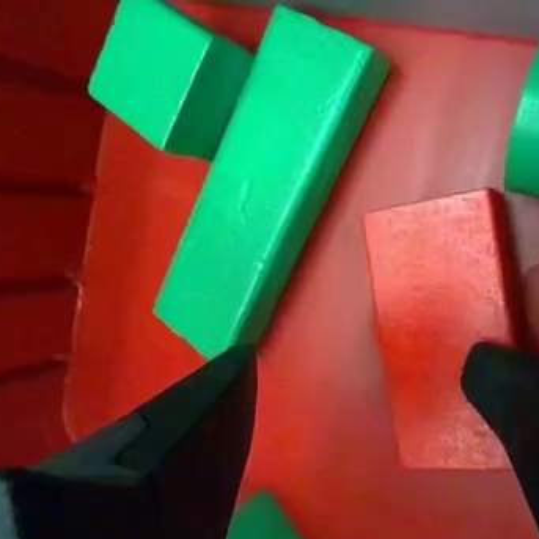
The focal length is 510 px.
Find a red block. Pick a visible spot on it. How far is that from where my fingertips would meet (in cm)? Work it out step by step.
Where the fingertips would meet: pixel (387, 370), depth ≈ 10.9 cm
Red block: pixel (443, 321), depth ≈ 11.5 cm
Ahead = object depth - fingertip depth = 11.5 - 10.9 = 0.6 cm
Right of the fingertips ≈ 1.3 cm
Down from the fingertips ≈ -1.0 cm
Total distance = √(ahead² + right² + down²) = √(0.6² + 1.3² + (-1.0)²) = 1.7 cm
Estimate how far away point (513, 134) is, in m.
0.096
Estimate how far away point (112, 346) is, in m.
0.190
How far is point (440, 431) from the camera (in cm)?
11.6
